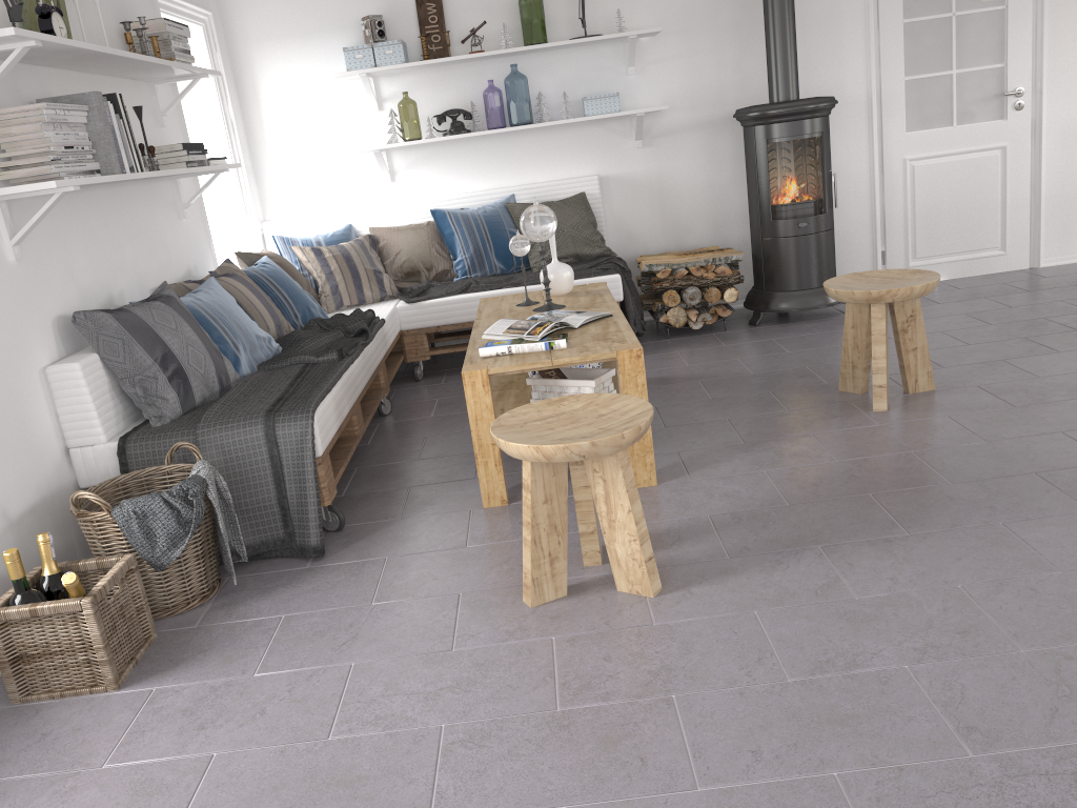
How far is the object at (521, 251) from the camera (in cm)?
408.4
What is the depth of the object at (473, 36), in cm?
523.5
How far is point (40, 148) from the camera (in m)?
2.968
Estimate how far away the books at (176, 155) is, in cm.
395.7
